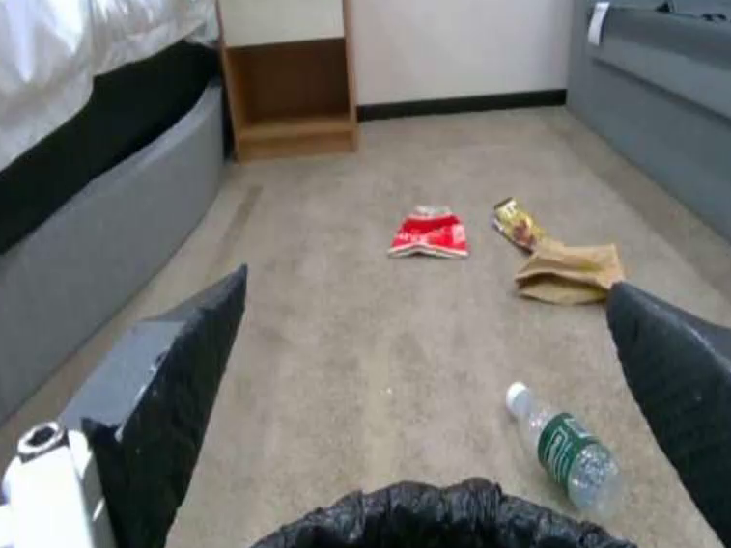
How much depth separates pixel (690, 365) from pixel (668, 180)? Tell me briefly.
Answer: 1027 mm, approximately.
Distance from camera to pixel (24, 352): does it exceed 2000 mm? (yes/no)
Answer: No.
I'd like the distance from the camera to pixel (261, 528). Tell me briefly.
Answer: Roughly 547 mm from the viewpoint.
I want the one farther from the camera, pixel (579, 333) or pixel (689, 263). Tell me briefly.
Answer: Pixel (689, 263) is the more distant one.
